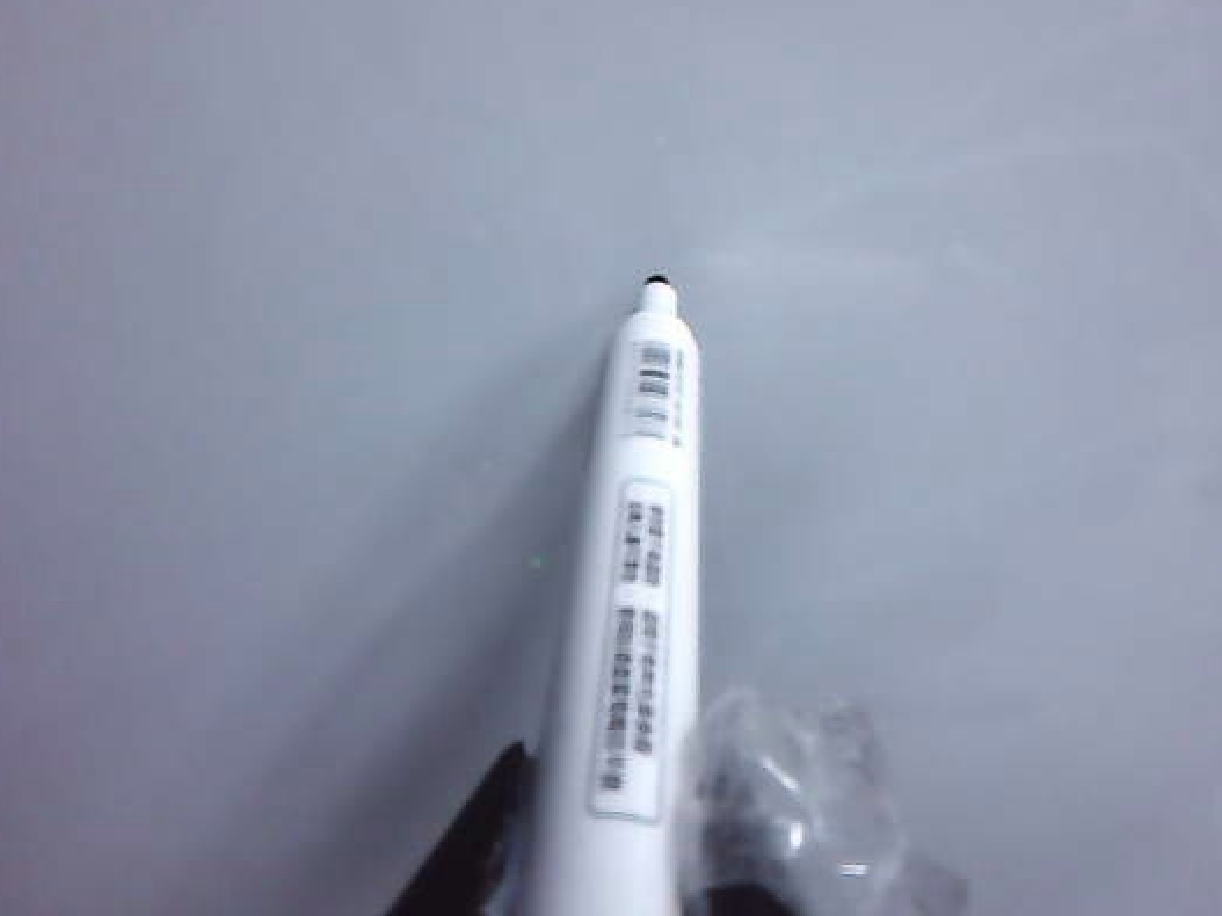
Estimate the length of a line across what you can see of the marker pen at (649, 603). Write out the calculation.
Real size ≈ 1.3 cm
Edges: (575, 595), (699, 609)
Size in pixels = √((699 − 575)² + (609 − 595)²) = 125 px
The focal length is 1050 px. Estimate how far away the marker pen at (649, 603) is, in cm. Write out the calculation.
Distance = focal length × real size / size in pixels = 1050 × 1.3 / 125 = 10.9 cm
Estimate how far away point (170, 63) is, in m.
0.182
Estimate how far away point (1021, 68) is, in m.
0.156
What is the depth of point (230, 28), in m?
0.179
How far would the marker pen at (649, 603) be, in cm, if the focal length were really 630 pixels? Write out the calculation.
Distance = focal length × real size / size in pixels = 630 × 1.3 / 125 = 6.6 cm
